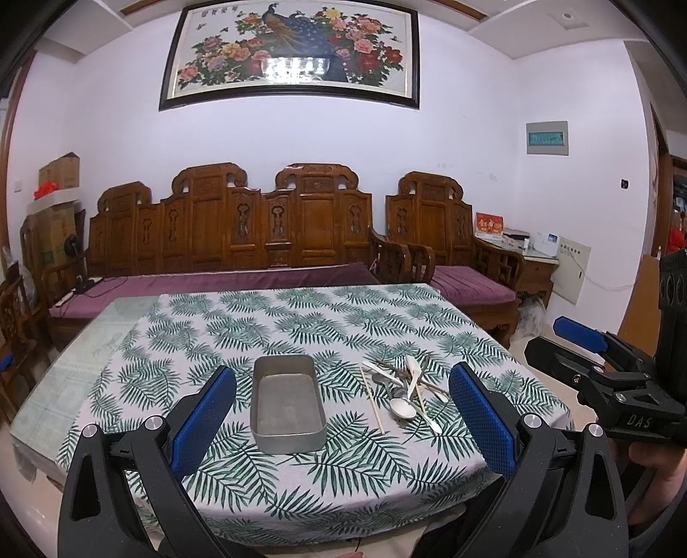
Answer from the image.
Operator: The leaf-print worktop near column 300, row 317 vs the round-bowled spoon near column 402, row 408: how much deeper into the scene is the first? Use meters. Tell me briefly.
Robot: The leaf-print worktop near column 300, row 317 sits 0.345 m further back.
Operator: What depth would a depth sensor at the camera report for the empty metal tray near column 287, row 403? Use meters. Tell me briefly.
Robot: Roughly 0.474 m from the viewpoint.
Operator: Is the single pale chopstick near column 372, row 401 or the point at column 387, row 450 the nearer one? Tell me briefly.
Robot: The point at column 387, row 450 is the nearer one.
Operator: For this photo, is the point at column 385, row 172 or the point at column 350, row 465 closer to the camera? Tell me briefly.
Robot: The point at column 350, row 465 is in front.
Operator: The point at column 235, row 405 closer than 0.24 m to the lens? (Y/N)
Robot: N
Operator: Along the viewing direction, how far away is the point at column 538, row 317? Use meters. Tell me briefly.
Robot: 1.622 m.
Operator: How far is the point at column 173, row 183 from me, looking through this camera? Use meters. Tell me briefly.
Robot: It's 1.366 m away.
